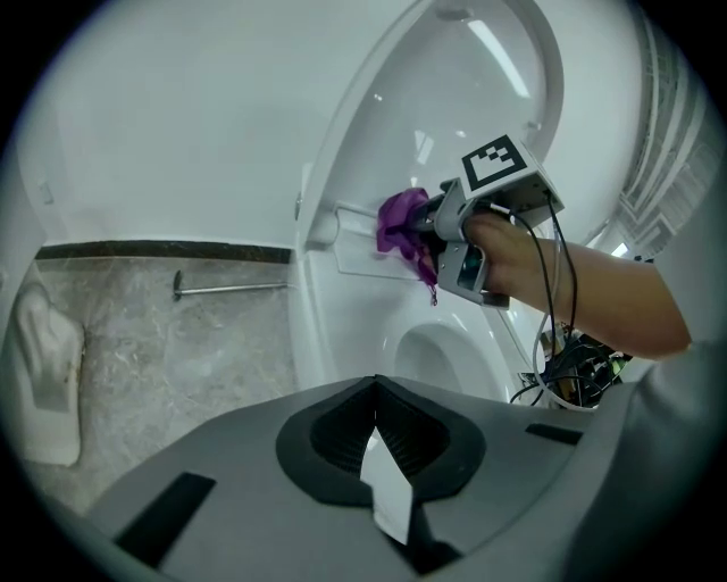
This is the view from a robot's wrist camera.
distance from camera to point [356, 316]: 202 mm
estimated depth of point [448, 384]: 388 mm
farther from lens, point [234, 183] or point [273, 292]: point [273, 292]
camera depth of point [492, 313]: 612 mm
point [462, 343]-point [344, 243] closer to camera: point [344, 243]
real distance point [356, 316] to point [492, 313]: 661 mm
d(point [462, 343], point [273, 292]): 673 mm
